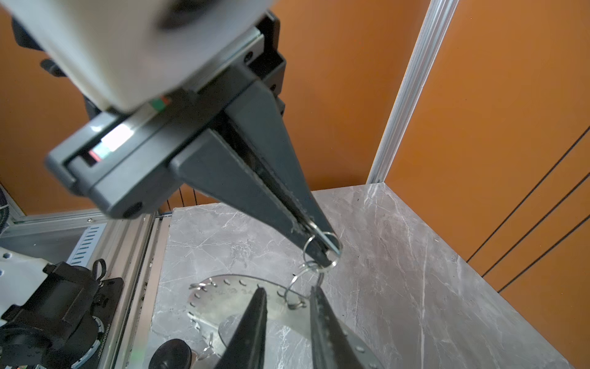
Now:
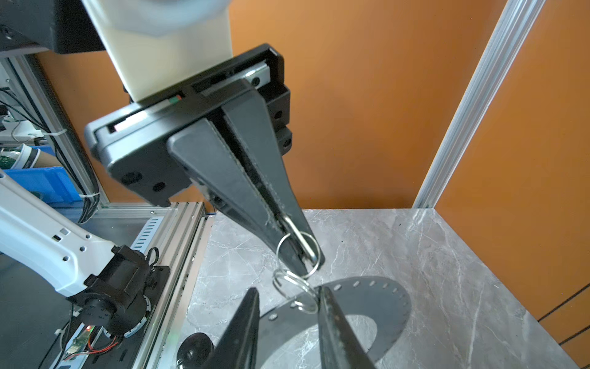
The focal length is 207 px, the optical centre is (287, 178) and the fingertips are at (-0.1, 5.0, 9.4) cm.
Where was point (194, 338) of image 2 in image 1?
[166, 347]
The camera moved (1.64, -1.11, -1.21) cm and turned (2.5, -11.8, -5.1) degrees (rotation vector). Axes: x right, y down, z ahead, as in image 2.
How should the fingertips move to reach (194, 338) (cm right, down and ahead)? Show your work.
In image 1: (166, 347)
Lens distortion: small
Corrected for the turn = (166, 347) rotated by (-2.5, 11.8, 5.1) degrees = (201, 336)
Parallax in x = 201 − 194 = 7 px, too small to triangulate
Depth ≈ 27.3 cm
Right of the camera ≈ -12.4 cm
Down from the camera ≈ 19.8 cm
Offset = (right, down, depth) − fingertips = (-12.4, 19.8, 27.3) − (-0.1, 5.0, 9.4) = (-12.3, 14.8, 17.9) cm
Between the fingers? no
